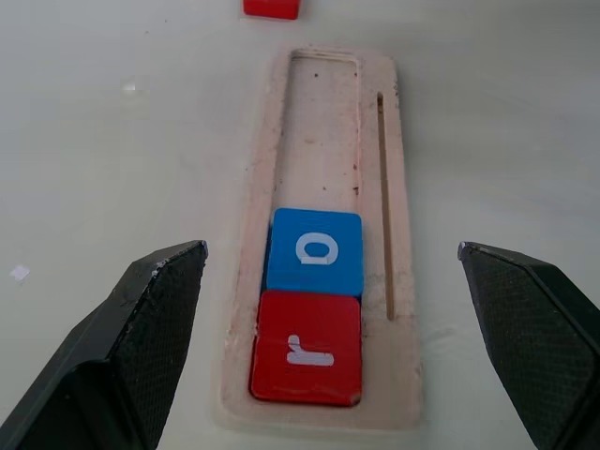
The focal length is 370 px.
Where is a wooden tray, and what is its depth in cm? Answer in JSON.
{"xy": [330, 142], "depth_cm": 15.4}
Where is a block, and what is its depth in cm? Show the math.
Location: (315, 255)
Opposite edges: (270, 248), (362, 255)
Apparent size = √((362 - 270)² + (255 - 248)²) = 92 px
Actual size ≈ 3.0 cm
Depth = focal length × actual size / apparent size = 370 × 3.0 / 92 = 12.1 cm
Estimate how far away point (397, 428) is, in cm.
10.3
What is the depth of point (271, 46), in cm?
18.3
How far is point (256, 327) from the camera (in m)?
0.111
